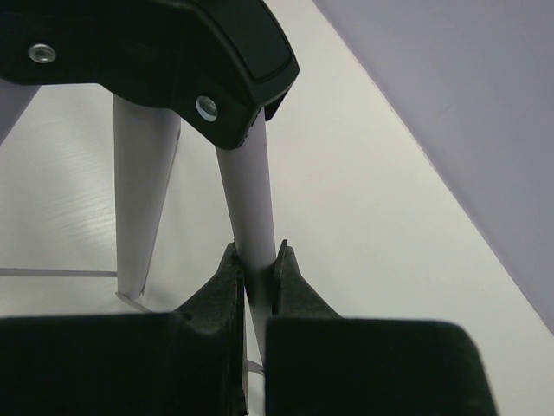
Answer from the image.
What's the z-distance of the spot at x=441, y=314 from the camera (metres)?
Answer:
0.415
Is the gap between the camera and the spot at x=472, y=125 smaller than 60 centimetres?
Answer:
Yep.
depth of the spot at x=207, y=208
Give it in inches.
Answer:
14.2
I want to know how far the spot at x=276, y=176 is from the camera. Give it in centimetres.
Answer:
41.5
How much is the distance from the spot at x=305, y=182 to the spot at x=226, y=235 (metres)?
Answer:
0.129
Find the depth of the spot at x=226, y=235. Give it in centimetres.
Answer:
35.6
